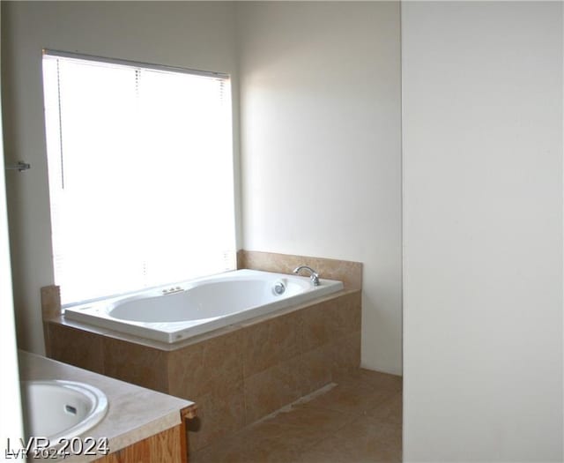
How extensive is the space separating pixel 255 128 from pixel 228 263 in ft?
3.41

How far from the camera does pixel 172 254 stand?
405 cm

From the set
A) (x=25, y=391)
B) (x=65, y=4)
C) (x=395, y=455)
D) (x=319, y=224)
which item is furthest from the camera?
(x=319, y=224)

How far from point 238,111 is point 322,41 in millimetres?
869

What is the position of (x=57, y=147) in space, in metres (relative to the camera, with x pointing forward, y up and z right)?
(3.32, 0.47, -1.27)

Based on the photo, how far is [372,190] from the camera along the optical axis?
12.5 ft

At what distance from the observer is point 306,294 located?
3.58 m

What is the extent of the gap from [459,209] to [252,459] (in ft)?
5.70

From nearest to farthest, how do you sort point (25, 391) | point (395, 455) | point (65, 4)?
point (25, 391)
point (395, 455)
point (65, 4)

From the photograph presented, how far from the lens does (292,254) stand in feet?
14.0

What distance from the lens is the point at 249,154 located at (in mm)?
4438

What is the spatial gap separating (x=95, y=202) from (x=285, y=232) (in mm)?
1378

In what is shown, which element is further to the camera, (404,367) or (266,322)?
(266,322)

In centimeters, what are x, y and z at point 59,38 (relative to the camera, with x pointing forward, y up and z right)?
(328, 108, -124)

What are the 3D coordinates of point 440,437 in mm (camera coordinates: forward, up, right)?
(1643, -578, 443)

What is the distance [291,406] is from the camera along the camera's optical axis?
3316 mm

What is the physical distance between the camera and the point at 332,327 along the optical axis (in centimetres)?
369

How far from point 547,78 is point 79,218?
109 inches

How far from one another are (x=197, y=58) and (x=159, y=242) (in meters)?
1.32

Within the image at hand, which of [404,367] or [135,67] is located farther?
[135,67]

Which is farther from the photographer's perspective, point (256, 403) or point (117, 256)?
point (117, 256)

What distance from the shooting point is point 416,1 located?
5.17 feet

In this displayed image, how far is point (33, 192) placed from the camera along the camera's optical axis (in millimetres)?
3178
